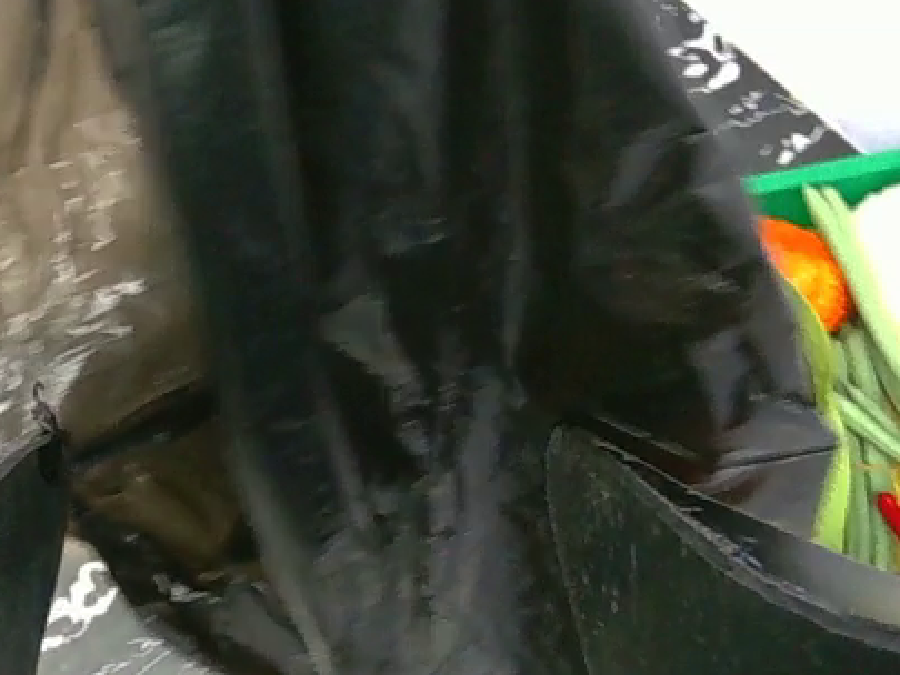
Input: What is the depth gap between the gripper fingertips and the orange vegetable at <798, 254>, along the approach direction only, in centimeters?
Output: 24.0
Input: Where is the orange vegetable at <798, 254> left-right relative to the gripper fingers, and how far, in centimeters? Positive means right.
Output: 25.0
